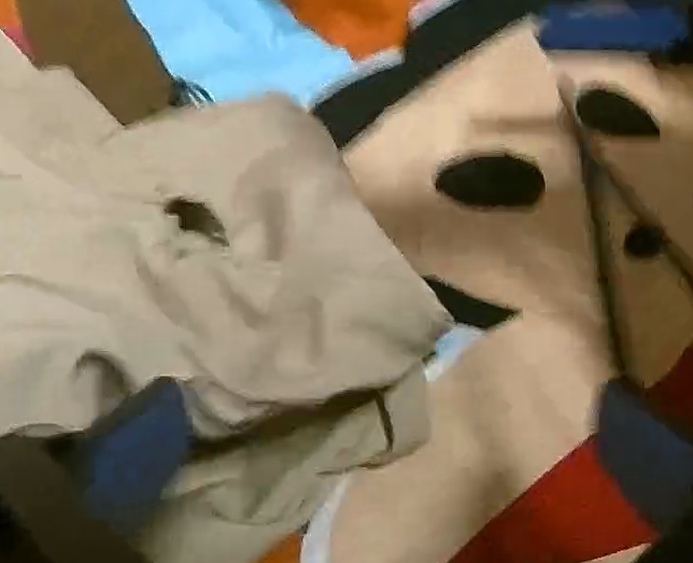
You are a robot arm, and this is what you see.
1. Find the distance between pixel [316, 464] and the camera.
21.2 centimeters
2. Find the distance between pixel [362, 546] and the camera.
20.1 centimeters
3. Find the distance between pixel [432, 94] and the camera.
35.7 centimeters
4. Find the distance between pixel [386, 466] and the camera.
21.7 centimeters
